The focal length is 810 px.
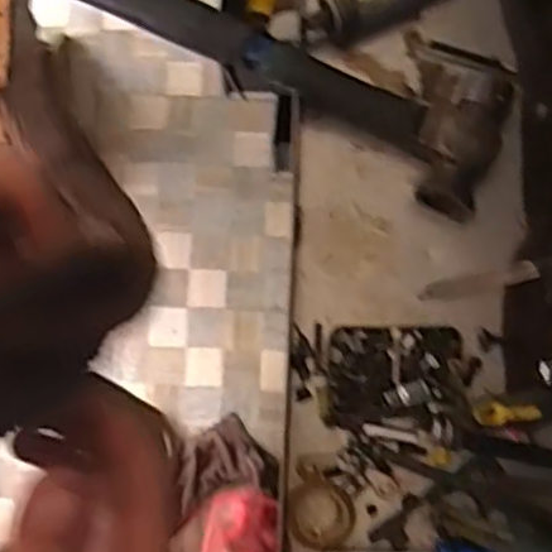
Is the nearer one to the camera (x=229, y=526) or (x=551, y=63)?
(x=551, y=63)

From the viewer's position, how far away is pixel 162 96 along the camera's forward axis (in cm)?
154.5

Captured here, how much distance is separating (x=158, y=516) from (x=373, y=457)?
0.28m

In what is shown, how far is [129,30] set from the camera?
5.258ft

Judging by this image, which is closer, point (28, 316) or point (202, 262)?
point (28, 316)

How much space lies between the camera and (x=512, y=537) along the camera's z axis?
0.51 metres

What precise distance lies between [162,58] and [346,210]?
3.657 feet

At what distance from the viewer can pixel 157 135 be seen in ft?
5.03

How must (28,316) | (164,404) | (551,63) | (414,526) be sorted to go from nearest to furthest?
(28,316)
(414,526)
(551,63)
(164,404)

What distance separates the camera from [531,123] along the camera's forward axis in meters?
0.57

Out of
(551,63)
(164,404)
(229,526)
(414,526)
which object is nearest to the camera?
(414,526)

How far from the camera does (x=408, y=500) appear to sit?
0.53 meters

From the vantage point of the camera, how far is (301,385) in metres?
0.55

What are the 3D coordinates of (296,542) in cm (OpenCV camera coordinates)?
(1.3, 16.7, 52.7)

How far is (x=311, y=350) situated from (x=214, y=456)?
0.88 metres

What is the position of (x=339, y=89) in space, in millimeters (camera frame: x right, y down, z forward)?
(44, -131, 563)

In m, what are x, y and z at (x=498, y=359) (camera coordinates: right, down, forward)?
(0.147, 0.055, 0.548)

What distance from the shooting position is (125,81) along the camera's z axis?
1.59 metres

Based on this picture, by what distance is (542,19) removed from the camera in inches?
23.06

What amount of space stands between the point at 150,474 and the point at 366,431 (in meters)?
0.28

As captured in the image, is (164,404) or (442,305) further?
(164,404)

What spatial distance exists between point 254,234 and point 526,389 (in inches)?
39.61

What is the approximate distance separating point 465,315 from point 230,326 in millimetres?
942
